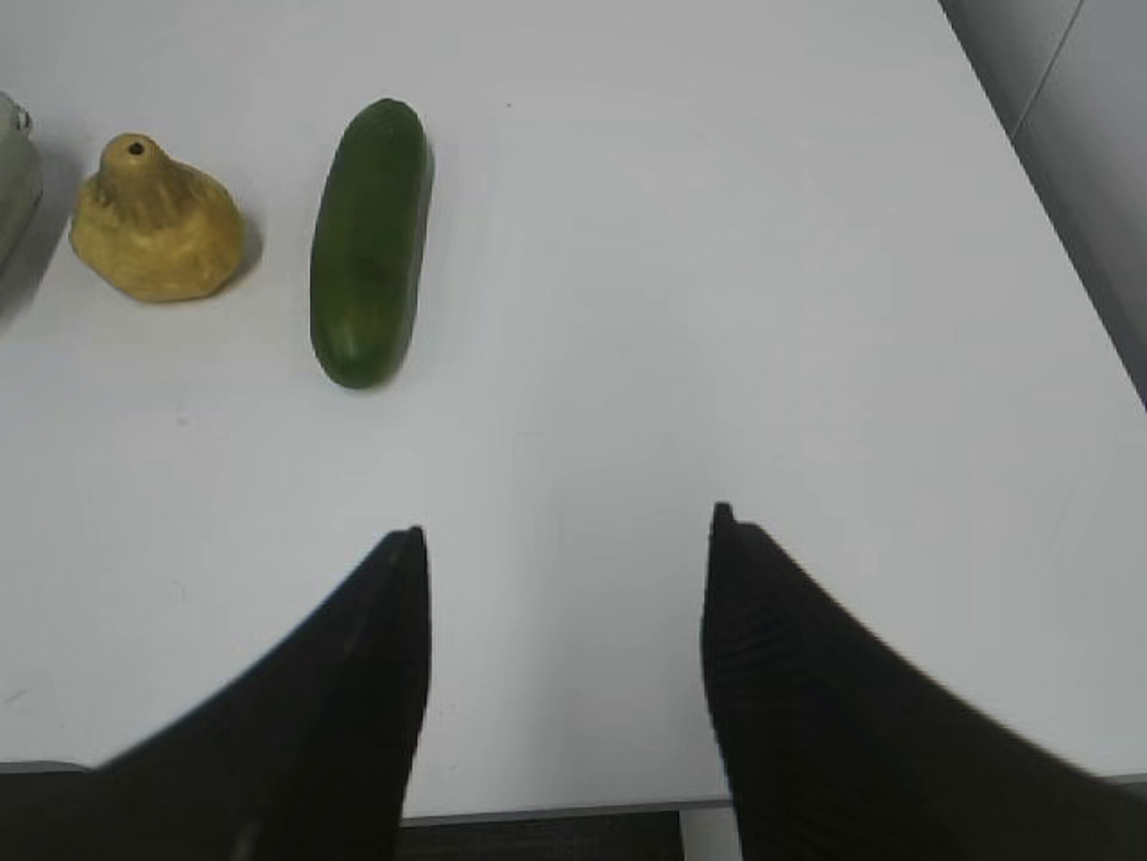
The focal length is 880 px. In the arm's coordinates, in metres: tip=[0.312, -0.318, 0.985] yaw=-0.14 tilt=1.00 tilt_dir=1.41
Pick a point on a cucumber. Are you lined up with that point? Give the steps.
Cucumber: at (368, 243)
Spot straight below the gripper: (544, 820)
Gap right in the picture ≈ -0.082 m
Gap up in the picture ≈ 0.240 m
Picture right, in the arm's axes = (cos(yaw), sin(yaw)) = (cos(-0.14), sin(-0.14)) = (0.990, -0.140)
Picture up, in the arm's axes = (-sin(yaw), cos(yaw)) = (0.140, 0.990)
Move = gap right * picture right + gap up * picture up = -0.082 * (0.990, -0.140) + 0.240 * (0.140, 0.990) = (-0.048, 0.249) m
New position = tip + move = (0.312, -0.318) + (-0.048, 0.249) = (0.264, -0.069) m
Distance to move = sqrt((-0.048)^2 + 0.249^2) = 0.254 m
Lined up (within 0.02 m)? 0.254 >= 0.02, so no
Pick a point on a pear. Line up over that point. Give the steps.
Pear: at (155, 223)
Spot straight below the gripper: (544, 820)
Gap right in the picture ≈ -0.172 m
Gap up in the picture ≈ 0.235 m
Picture right, in the arm's axes = (cos(yaw), sin(yaw)) = (cos(-0.14), sin(-0.14)) = (0.990, -0.140)
Picture up, in the arm's axes = (-sin(yaw), cos(yaw)) = (0.140, 0.990)
Move = gap right * picture right + gap up * picture up = -0.172 * (0.990, -0.140) + 0.235 * (0.140, 0.990) = (-0.137, 0.257) m
New position = tip + move = (0.312, -0.318) + (-0.137, 0.257) = (0.175, -0.061) m
Distance to move = sqrt((-0.137)^2 + 0.257^2) = 0.291 m
Already lined up (within 0.02 m)? 0.291 >= 0.02, so no
